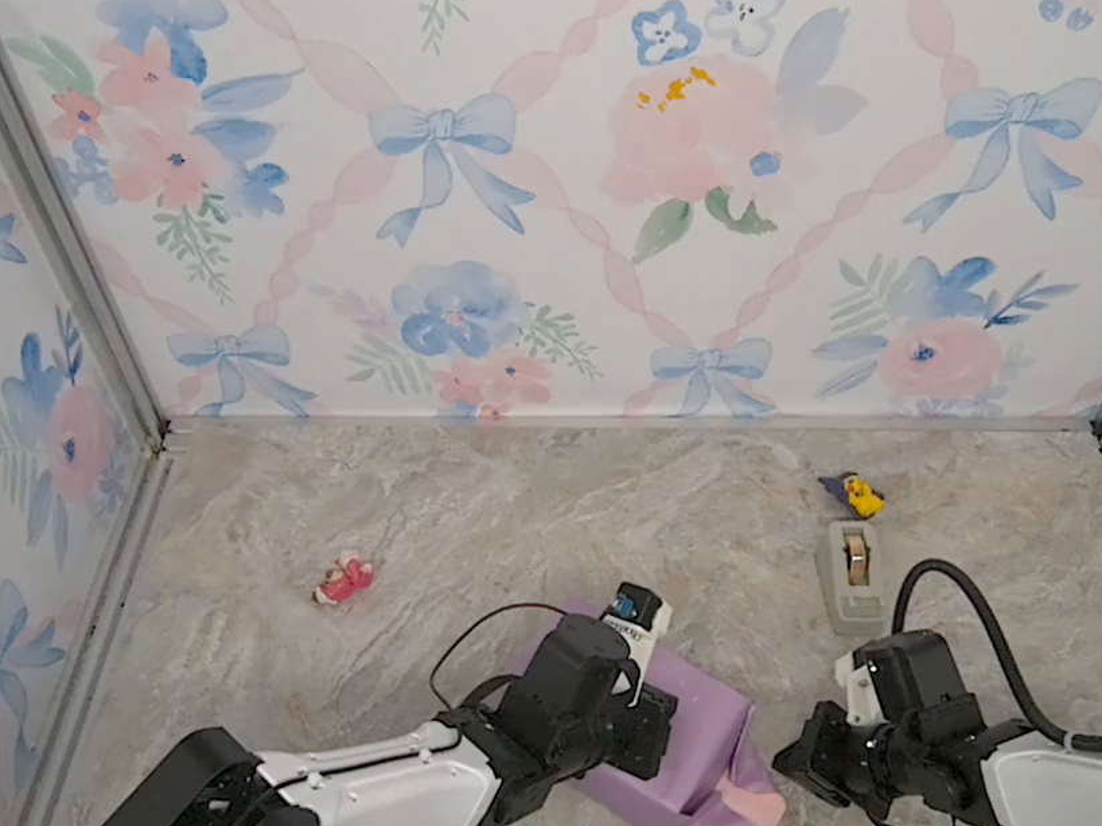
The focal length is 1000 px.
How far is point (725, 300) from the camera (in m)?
1.162
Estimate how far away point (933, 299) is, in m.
1.155
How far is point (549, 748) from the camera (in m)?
0.704
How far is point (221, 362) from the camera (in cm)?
122.1
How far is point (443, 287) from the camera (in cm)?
113.7
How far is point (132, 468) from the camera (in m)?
1.264
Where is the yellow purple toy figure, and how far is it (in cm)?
(864, 501), 114.5 cm
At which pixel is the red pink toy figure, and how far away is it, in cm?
(351, 575), 106.6 cm
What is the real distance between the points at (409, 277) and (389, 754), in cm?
68.6
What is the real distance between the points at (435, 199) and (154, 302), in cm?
35.7
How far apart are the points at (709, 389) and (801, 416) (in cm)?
13.0
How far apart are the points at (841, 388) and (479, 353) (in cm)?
45.2
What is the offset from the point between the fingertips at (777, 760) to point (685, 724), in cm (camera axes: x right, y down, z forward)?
-9.1, -4.3, -4.3
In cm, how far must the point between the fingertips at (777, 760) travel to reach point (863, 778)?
13.0
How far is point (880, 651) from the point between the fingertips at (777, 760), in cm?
21.0
